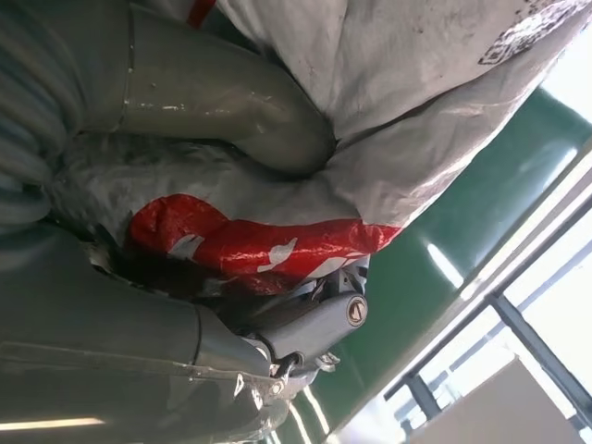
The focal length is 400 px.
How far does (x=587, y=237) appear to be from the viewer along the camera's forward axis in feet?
6.495

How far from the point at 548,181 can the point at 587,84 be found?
15.5cm

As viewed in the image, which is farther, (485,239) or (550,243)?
(550,243)

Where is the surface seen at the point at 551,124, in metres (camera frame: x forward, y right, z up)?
(0.461, 0.312, 0.119)

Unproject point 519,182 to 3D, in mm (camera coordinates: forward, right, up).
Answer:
(528, 310, 55)

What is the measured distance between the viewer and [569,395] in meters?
1.851

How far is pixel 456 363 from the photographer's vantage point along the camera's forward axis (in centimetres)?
222.8

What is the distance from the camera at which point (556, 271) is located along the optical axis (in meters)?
2.059

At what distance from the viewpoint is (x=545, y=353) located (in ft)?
6.407

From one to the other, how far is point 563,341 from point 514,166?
6.672 ft

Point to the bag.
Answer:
(425,111)

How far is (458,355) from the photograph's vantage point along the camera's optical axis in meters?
2.226

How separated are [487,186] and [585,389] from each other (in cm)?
198.6

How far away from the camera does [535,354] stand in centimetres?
197.2

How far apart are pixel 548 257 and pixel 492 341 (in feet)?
1.845

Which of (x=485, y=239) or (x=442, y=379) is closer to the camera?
(x=485, y=239)

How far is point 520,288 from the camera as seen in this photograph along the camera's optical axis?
2152mm
